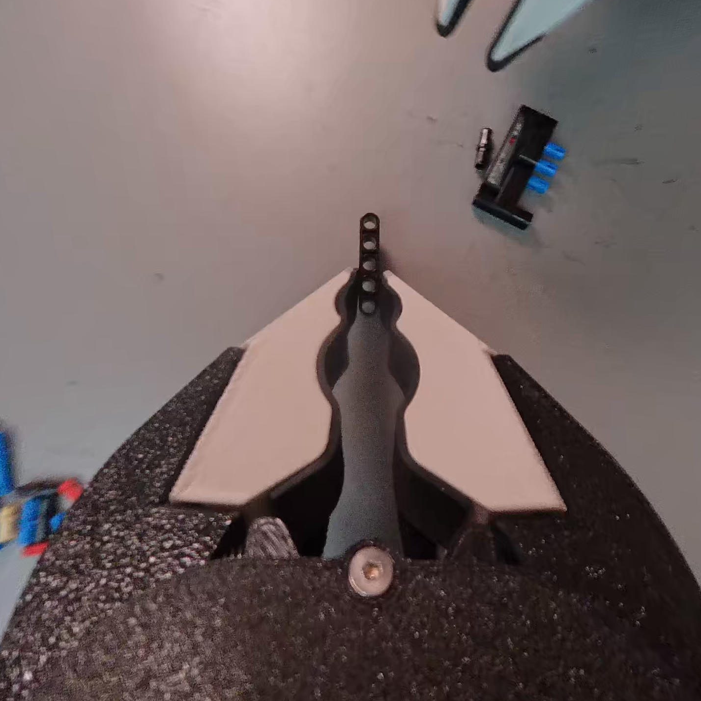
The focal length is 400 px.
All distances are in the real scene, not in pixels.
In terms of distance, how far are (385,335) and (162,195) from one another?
0.365 feet

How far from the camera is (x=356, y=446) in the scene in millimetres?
161

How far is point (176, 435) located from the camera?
3.07 inches

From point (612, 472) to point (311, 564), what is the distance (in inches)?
2.07

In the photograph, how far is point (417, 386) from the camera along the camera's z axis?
87 mm

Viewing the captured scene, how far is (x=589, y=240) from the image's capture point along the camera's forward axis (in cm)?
15.5

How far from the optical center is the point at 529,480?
6.8 cm

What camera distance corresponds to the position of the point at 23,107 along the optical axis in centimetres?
17.1

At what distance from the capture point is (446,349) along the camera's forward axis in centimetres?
9.7

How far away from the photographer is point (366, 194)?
0.16 m

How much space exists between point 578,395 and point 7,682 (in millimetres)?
167

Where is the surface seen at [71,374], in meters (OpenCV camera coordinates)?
(-0.113, 0.009, 0.169)

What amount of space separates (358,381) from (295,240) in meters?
0.06

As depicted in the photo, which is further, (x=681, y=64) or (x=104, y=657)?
(x=681, y=64)

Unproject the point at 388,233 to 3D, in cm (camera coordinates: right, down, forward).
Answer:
(1.6, -4.9, 16.1)
